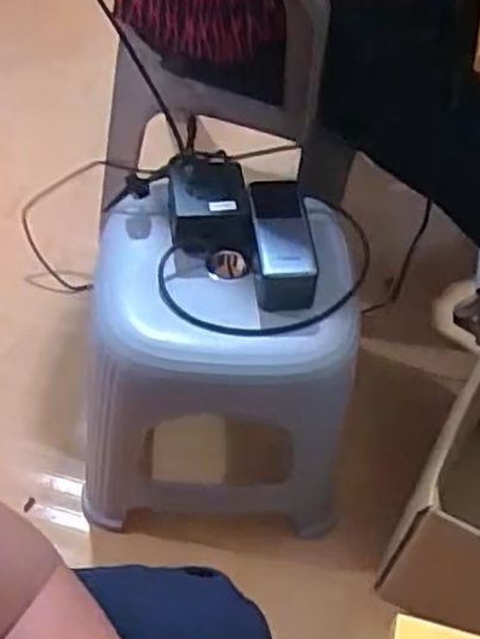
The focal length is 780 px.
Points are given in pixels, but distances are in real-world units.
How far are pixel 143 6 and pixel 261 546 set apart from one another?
572 mm

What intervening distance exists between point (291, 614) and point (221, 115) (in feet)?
1.789

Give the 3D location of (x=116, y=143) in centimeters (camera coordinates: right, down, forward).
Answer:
(-15.0, -21.4, 95.2)

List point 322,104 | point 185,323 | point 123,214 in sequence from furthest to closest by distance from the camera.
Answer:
point 322,104
point 123,214
point 185,323

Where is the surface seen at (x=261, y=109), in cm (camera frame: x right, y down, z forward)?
(2.3, -22.8, 85.6)

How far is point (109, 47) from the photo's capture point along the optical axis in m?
1.274

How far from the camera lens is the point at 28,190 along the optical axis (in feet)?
3.602

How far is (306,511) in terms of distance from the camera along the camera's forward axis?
0.851 meters

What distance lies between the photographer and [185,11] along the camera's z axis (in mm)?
766

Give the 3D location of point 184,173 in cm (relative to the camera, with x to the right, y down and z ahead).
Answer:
(-5.3, -13.9, 74.6)

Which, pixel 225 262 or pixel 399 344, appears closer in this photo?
pixel 225 262

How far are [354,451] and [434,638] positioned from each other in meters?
0.532

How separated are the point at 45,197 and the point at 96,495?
1.340 feet

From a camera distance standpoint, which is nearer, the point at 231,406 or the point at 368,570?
the point at 231,406

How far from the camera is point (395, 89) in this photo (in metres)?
0.823

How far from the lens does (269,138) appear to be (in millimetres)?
880

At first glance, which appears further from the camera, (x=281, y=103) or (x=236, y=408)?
(x=281, y=103)

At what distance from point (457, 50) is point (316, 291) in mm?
300

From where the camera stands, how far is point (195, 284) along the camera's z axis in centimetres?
71.7

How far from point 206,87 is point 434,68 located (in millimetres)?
239

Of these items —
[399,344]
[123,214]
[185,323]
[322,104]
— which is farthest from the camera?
[399,344]

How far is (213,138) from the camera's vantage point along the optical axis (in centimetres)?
90.8

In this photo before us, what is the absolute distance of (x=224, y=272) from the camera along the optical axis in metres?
0.755
